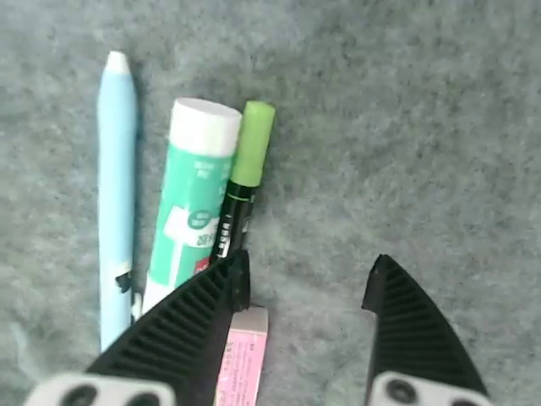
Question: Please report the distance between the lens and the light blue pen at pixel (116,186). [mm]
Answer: roughly 119 millimeters

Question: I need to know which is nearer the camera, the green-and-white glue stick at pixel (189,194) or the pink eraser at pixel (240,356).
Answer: the green-and-white glue stick

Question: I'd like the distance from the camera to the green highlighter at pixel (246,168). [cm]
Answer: roughly 11.9 centimeters

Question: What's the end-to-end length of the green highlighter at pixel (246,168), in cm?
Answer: roughly 5.3 centimeters

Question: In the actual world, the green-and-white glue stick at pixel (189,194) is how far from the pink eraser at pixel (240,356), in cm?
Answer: roughly 6.3 centimeters

